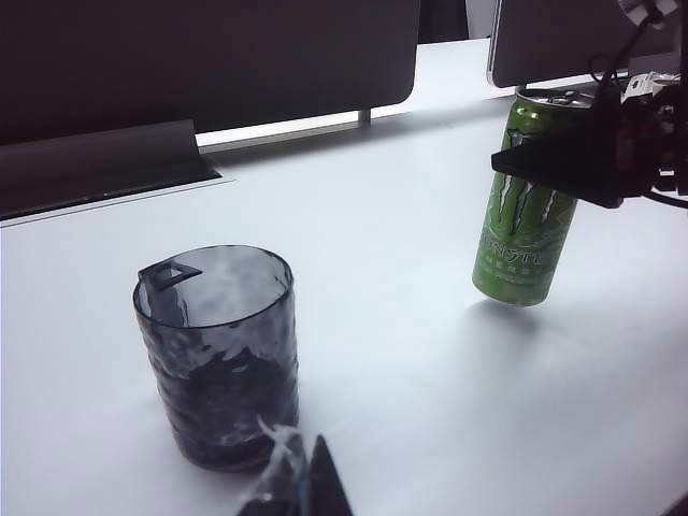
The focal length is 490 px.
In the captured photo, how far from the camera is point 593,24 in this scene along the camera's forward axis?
3.315 feet

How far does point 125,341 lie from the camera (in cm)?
35.3

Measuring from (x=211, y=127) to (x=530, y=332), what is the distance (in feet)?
1.761

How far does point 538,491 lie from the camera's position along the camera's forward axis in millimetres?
251

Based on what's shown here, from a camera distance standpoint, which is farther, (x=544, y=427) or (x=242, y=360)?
(x=544, y=427)

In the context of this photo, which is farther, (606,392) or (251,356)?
(606,392)

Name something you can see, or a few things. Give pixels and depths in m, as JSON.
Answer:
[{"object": "cup", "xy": [219, 355], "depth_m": 0.221}, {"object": "can", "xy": [524, 235], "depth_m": 0.328}]

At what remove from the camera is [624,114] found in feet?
0.853

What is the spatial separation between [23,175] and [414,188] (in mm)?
469

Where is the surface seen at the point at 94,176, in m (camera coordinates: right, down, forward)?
(-0.328, -0.105, 0.622)

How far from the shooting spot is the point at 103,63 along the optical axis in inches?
23.52

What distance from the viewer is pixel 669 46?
1136mm

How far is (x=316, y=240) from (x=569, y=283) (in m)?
0.235

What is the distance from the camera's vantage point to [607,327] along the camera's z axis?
368 millimetres

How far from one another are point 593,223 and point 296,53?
47.2 centimetres

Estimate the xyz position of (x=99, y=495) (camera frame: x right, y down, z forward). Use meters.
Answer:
(-0.129, 0.120, 0.250)

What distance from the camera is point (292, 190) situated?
59.6 centimetres

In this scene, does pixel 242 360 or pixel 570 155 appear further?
pixel 570 155
